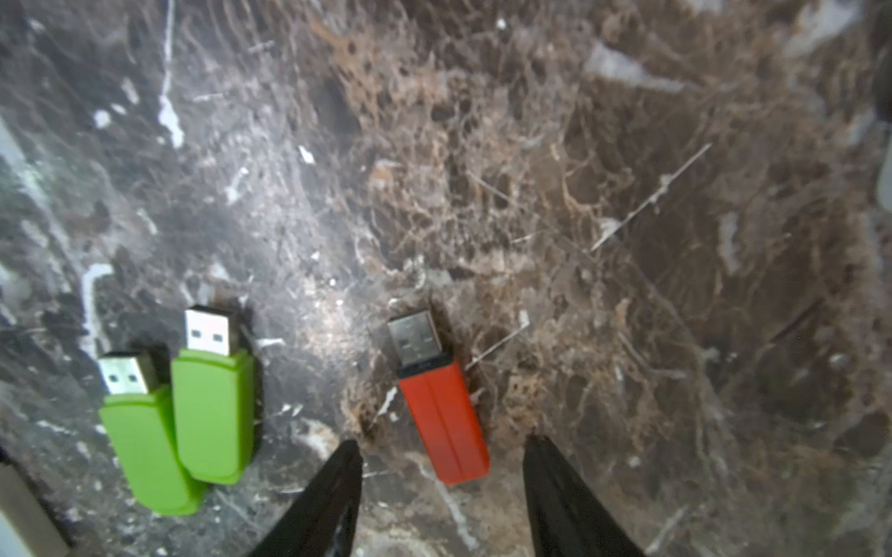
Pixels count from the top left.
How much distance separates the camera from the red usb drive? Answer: roughly 8.6 cm
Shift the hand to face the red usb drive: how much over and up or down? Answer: left by 0.4 cm, up by 2.5 cm
